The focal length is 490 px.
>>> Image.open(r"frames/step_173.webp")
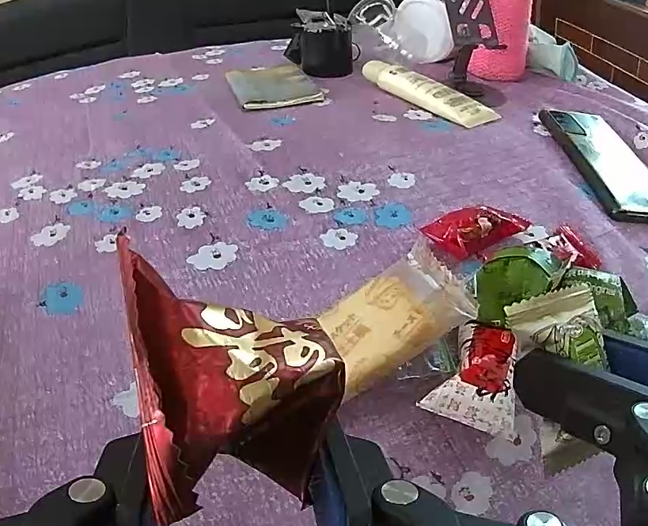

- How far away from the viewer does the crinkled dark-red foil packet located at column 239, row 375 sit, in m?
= 0.079
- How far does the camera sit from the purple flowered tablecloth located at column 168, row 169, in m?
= 0.332
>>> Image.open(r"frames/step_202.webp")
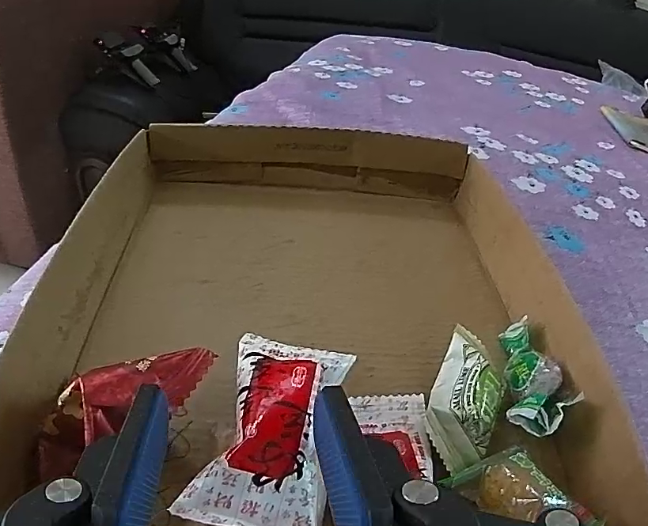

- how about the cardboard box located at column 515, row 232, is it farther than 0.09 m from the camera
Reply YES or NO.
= YES
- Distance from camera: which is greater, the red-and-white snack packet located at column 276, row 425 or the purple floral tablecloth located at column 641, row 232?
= purple floral tablecloth
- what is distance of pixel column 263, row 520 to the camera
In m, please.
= 0.108
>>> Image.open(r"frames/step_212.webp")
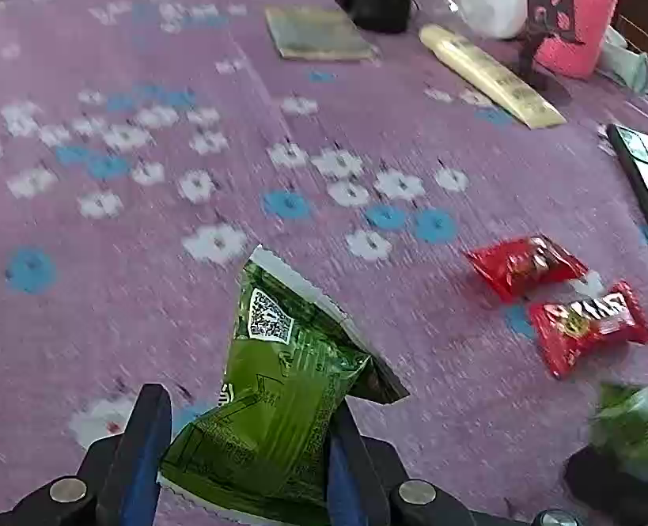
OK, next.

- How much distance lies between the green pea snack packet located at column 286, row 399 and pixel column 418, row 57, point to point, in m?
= 0.376
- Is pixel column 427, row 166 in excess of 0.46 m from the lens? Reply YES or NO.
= NO
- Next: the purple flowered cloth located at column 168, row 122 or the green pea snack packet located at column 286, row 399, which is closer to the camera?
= green pea snack packet
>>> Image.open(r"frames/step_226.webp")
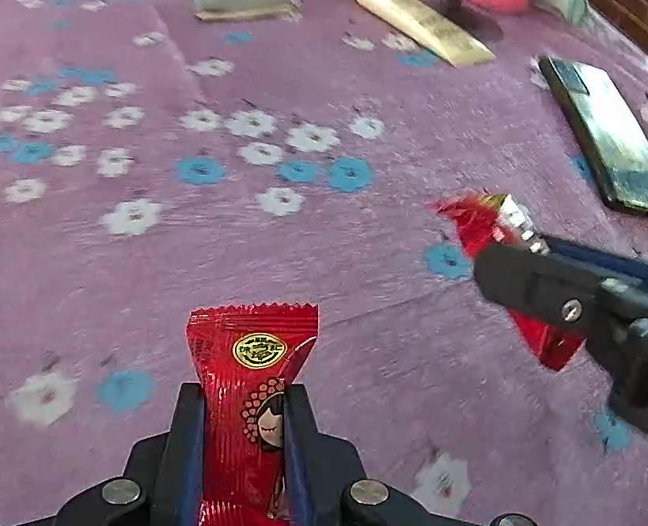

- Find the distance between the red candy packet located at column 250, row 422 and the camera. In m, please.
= 0.108
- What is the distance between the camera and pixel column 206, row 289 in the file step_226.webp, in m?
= 0.193
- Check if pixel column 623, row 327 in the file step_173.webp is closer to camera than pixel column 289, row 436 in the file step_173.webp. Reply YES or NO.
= NO
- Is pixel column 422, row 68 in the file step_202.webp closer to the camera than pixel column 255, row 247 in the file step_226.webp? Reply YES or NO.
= NO
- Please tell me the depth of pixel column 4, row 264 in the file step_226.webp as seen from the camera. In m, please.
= 0.186
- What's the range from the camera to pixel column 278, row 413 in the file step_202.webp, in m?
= 0.127
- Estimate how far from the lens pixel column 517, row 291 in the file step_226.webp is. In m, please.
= 0.130
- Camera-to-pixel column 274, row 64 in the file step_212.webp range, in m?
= 0.346
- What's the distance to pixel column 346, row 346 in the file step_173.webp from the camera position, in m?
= 0.181
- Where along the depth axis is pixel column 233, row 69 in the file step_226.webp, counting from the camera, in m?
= 0.294
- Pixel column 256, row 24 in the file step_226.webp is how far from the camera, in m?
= 0.342
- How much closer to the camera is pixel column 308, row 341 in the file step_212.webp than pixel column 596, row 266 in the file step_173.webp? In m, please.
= 0.134
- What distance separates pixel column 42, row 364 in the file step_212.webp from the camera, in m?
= 0.159
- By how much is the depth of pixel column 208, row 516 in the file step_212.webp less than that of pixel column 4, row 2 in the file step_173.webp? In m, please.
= 1.034
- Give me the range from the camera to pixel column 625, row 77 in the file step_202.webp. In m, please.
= 1.065
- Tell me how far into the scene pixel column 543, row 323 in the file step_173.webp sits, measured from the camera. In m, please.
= 0.130
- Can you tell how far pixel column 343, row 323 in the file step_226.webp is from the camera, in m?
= 0.192
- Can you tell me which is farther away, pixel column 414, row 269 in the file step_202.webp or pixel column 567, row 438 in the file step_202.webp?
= pixel column 414, row 269 in the file step_202.webp
